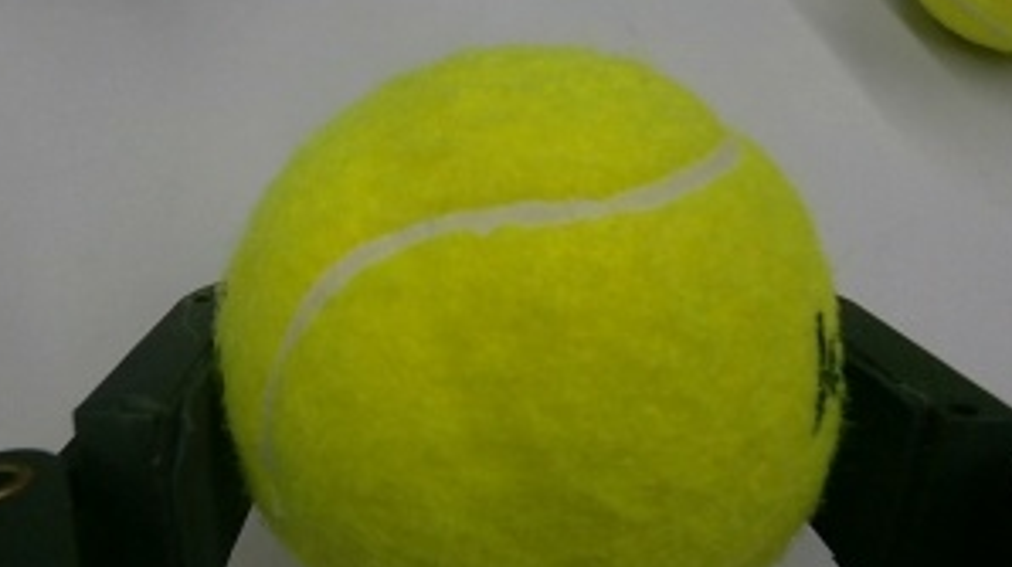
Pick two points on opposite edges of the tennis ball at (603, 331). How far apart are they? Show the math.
Real size ≈ 5.8 cm
Edges: (241, 453), (824, 258)
Size in the image = √((824 − 241)² + (453 − 258)²) = 615 px
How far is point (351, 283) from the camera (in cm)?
6.1
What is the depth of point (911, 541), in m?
0.071
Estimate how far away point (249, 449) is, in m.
0.070
